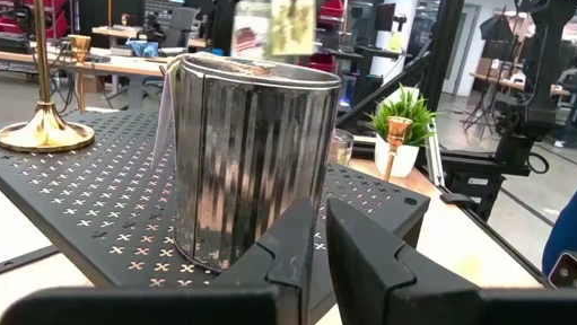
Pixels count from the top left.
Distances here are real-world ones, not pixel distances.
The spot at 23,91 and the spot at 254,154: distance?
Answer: 438.1 centimeters
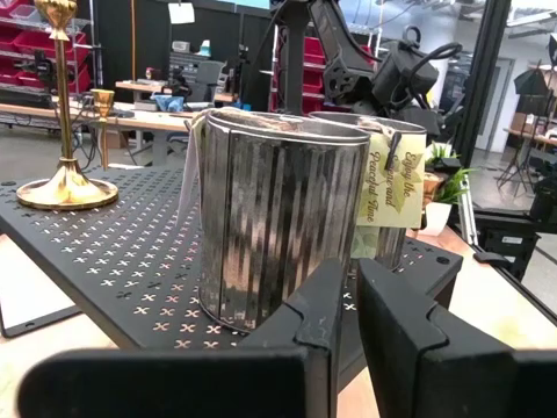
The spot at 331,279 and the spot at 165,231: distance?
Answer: 19.9 centimeters
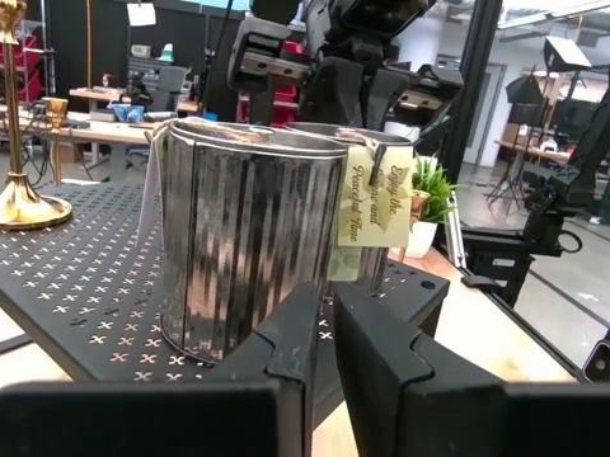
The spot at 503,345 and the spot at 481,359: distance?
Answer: 5.9 centimeters
